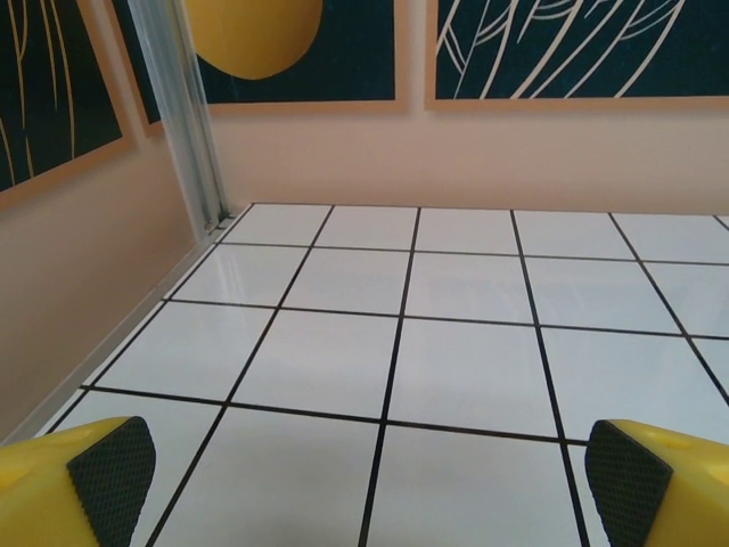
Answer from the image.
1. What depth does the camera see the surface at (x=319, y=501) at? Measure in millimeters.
The camera is 225 millimeters from the surface at (x=319, y=501).
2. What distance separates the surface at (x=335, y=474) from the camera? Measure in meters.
That's 0.237 meters.
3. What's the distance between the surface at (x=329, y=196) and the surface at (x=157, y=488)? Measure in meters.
~0.373 meters
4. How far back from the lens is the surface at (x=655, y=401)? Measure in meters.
The depth is 0.265 meters.
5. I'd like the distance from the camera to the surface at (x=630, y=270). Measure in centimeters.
It's roughly 38.2 centimeters from the lens.
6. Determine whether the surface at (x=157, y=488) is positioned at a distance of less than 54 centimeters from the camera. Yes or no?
Yes.
